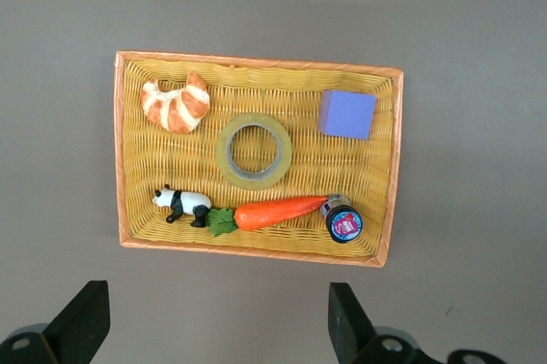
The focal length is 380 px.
Q: Would the basket make it through a 20 centimeters-wide passage? Reply YES or NO.
A: NO
Q: I'm about to grab the yellow roll. How wide is it (centimeters)? Round it. Number only.
A: 11
Q: How long is the basket from one end to the other (centimeters)? Round it. Number only.
A: 40
